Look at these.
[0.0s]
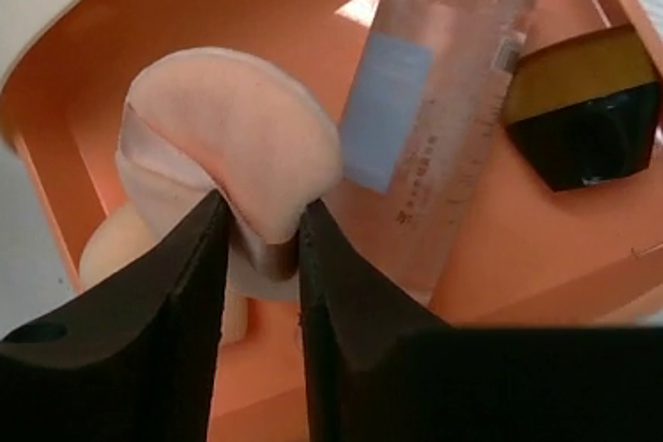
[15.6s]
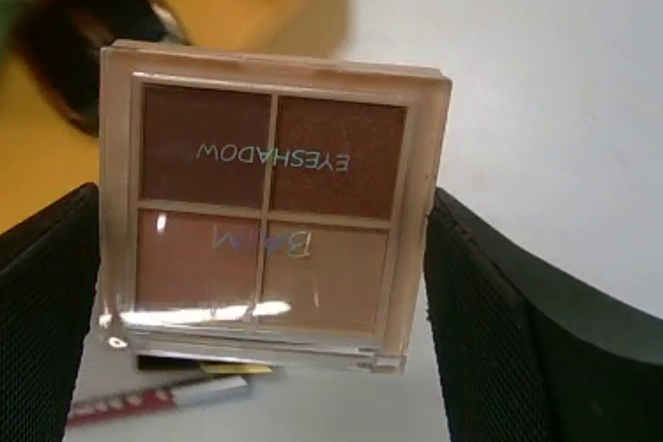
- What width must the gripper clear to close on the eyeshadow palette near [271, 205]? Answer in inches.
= 2.6
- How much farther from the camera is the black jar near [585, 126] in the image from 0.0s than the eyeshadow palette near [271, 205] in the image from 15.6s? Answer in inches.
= 1.5
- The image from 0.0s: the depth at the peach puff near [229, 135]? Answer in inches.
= 5.6
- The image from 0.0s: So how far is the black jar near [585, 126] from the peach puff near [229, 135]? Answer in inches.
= 3.8
